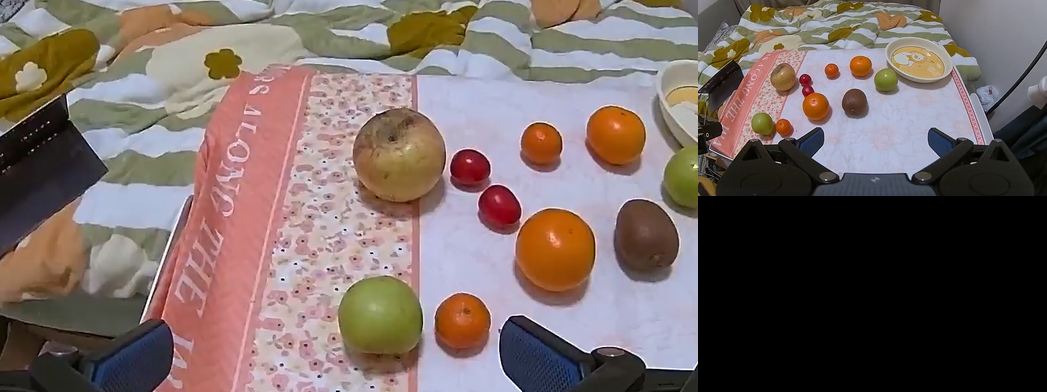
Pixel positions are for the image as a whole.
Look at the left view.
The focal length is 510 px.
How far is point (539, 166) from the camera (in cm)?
42.2
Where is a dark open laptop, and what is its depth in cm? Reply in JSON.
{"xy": [10, 176], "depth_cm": 75.5}
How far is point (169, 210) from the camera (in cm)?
68.0
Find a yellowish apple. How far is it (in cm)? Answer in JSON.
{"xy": [400, 156], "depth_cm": 36.2}
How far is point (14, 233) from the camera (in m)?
0.676
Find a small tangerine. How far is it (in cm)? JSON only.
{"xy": [463, 320], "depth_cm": 30.1}
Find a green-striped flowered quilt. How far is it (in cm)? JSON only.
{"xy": [269, 6], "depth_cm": 101.7}
